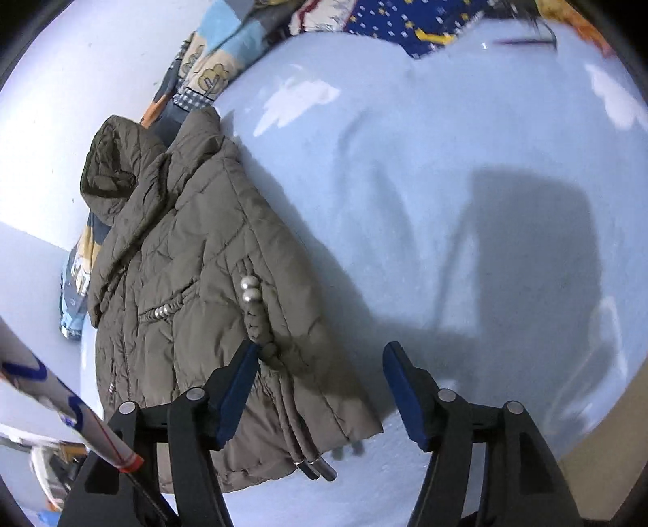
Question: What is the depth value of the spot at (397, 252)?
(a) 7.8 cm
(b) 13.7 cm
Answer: b

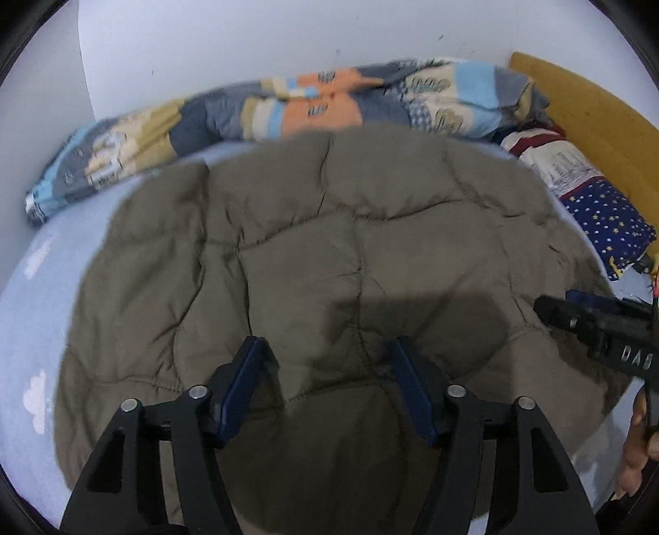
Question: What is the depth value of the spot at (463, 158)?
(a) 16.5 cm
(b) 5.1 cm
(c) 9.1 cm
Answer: a

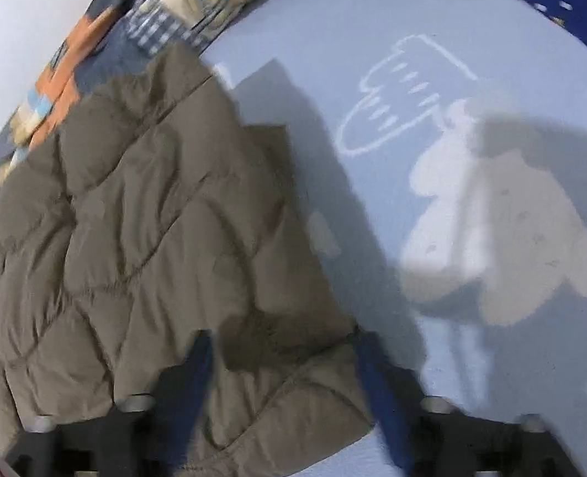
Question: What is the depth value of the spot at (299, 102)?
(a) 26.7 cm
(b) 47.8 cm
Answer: a

